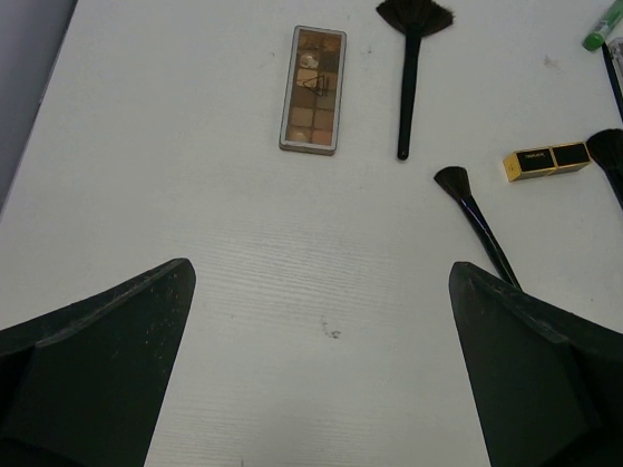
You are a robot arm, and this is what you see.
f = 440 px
<question>In the left-right direction, how far is the fan brush at (607, 144) from the fingers?
1: left by 265mm
2: right by 265mm</question>
<answer>2</answer>
<question>Determine the axial distance between the fingertips and the black fan-shaped bristle brush at (412, 13).
1: 359mm
2: 250mm
3: 737mm
4: 514mm</question>
<answer>1</answer>
<question>Which way to the black fan-shaped bristle brush at (412, 13) from the tool tip, left or right?
1: right
2: left</question>
<answer>1</answer>
<question>Measured only along the gripper's pointing direction, how far away from the fingertips is the fan brush at (607, 144)?
1: 363mm
2: 238mm</question>
<answer>2</answer>
